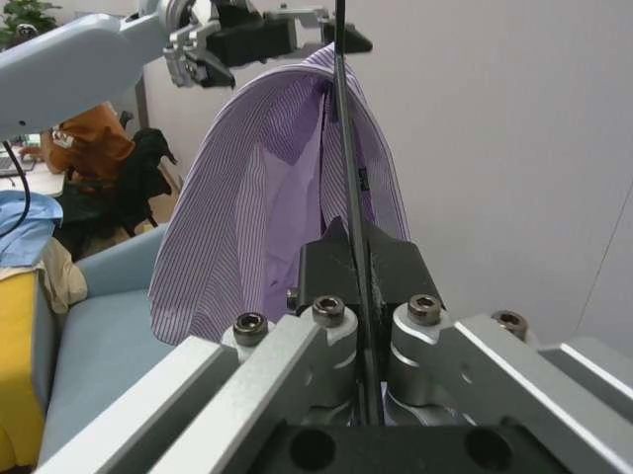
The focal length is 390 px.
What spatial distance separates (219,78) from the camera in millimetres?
373

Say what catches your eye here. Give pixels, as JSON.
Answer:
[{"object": "shirt", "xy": [248, 218]}, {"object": "thin wire", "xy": [348, 168]}]

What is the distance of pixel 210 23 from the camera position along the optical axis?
0.36m
